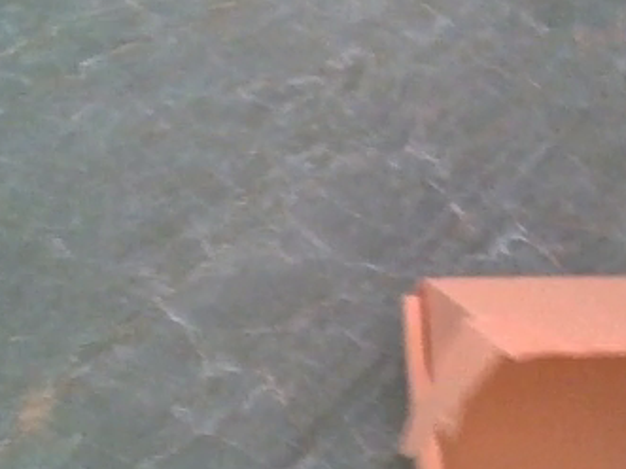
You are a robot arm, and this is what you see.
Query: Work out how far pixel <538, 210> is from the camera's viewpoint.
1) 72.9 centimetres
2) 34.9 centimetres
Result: 2
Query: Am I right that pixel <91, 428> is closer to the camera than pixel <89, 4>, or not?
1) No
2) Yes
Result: 2
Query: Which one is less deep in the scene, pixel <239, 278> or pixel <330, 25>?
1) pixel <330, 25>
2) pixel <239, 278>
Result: 2
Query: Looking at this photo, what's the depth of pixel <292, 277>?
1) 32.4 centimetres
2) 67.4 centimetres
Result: 1
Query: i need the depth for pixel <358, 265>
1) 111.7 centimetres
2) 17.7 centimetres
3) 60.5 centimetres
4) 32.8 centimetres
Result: 4
